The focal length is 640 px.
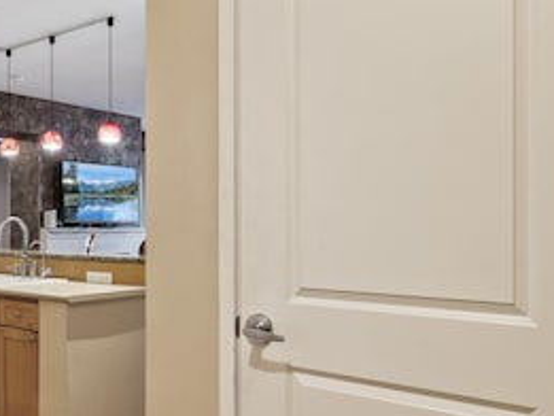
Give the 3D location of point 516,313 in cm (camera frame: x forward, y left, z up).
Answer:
(144, -47, -21)

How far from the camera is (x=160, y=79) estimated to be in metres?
1.92

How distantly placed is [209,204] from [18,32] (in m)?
3.27

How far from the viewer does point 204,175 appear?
184 cm

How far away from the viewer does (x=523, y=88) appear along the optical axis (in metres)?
1.43

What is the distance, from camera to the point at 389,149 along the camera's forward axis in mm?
1565

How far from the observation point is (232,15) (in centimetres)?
177

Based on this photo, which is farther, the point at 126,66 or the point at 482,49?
the point at 126,66

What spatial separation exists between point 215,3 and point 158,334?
994 mm

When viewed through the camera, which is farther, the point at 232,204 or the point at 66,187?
the point at 66,187

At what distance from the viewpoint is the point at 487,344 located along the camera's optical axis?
1464 mm

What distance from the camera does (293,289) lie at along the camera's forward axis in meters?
1.69

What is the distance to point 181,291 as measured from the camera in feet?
6.21

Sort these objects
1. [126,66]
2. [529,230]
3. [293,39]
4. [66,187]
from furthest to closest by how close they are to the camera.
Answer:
1. [66,187]
2. [126,66]
3. [293,39]
4. [529,230]

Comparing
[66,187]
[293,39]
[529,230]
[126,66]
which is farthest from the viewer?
[66,187]

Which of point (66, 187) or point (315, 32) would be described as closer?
point (315, 32)

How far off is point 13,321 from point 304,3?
2310 mm

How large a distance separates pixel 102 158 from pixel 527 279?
688 cm

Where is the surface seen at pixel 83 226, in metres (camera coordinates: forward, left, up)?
(7.60, 2.38, -0.22)

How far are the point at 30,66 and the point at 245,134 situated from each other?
4.19 m

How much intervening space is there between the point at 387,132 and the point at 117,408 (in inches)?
89.2

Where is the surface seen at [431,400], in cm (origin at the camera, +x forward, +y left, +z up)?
(153, -33, -43)

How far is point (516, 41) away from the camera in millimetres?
1435
